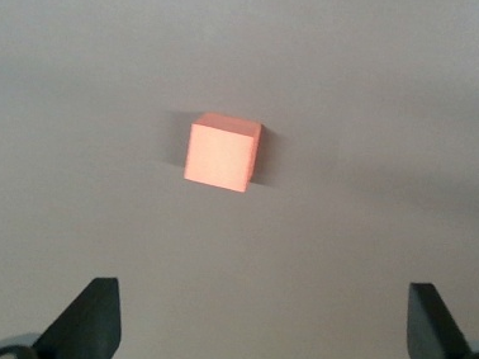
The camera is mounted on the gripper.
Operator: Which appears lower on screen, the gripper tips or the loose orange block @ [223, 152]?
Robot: the gripper tips
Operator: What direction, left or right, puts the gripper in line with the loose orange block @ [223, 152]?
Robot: left
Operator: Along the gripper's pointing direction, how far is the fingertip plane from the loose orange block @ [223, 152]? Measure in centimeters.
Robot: 32.8
